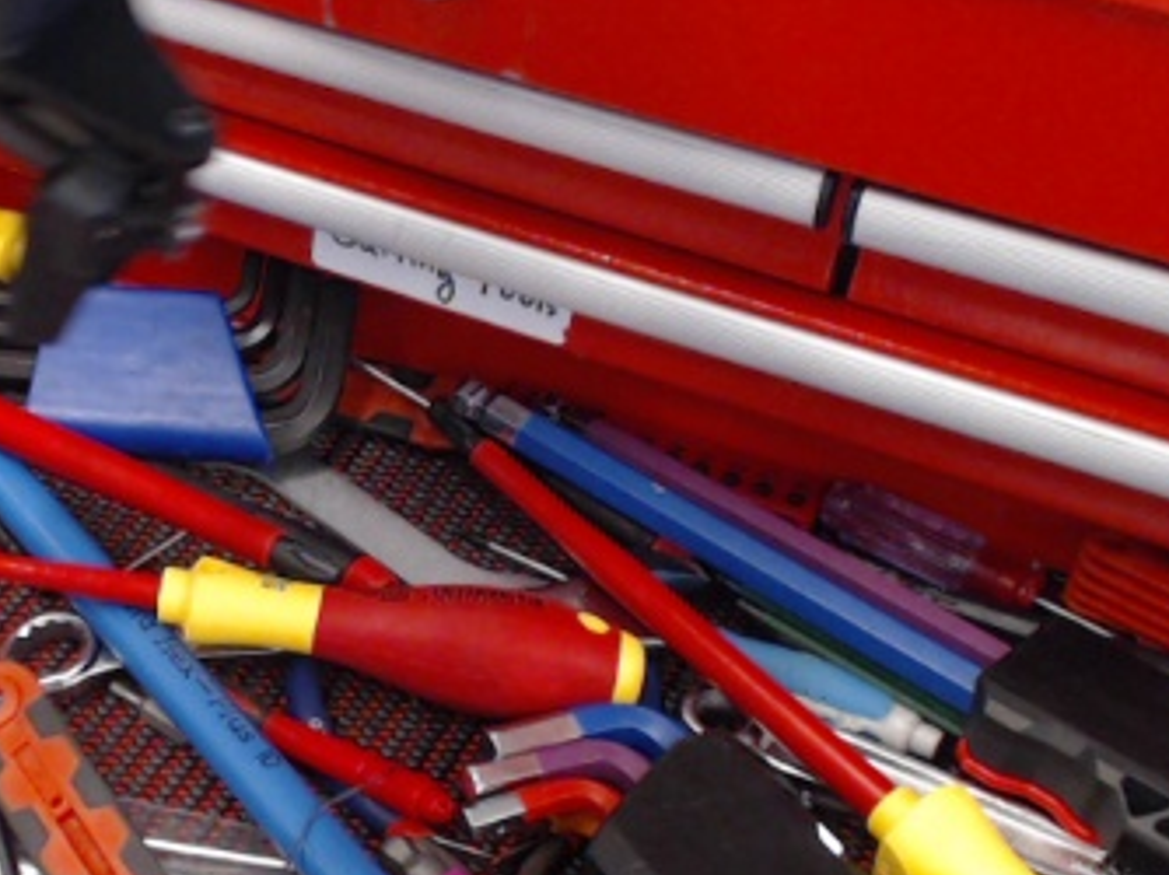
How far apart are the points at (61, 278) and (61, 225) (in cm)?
1.4
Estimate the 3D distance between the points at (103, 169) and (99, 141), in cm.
0.5
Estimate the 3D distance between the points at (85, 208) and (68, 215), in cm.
0.4
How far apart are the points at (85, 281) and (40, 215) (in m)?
0.016
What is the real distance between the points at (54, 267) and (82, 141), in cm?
2.3
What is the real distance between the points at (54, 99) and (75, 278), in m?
0.036
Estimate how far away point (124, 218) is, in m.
0.381
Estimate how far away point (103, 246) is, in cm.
38.0
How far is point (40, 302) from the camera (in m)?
0.399
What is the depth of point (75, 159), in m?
0.378
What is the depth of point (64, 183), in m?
0.371
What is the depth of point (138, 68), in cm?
36.7
